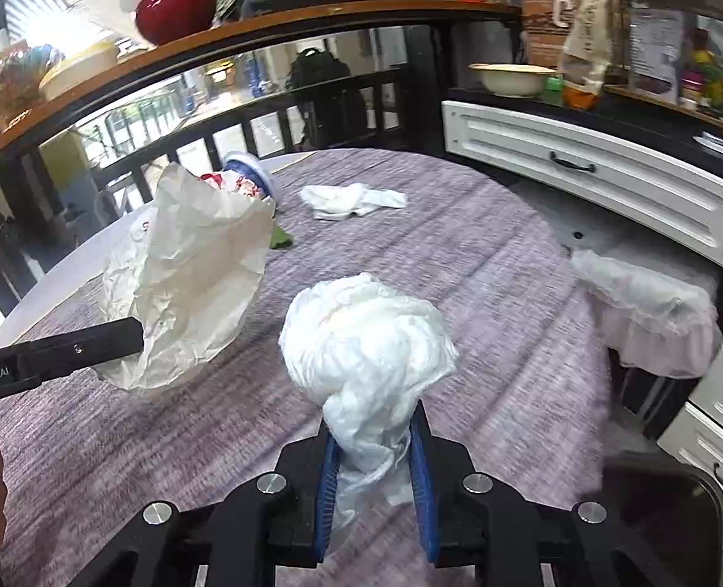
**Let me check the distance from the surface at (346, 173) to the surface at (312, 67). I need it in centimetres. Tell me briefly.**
roughly 128 cm

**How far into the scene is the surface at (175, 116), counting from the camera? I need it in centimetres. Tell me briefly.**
Somewhere near 118 cm.

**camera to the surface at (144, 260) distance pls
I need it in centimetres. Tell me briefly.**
I'd say 15 cm.

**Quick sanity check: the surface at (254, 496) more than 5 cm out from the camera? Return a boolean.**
True

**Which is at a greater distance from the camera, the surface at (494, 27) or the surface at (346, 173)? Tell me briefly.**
the surface at (494, 27)

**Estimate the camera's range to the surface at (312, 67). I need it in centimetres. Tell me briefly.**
It's roughly 145 cm from the lens.

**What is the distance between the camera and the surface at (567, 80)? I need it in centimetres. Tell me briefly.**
About 61 cm from the camera.

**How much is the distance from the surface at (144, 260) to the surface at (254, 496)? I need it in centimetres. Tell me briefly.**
I get 12 cm.

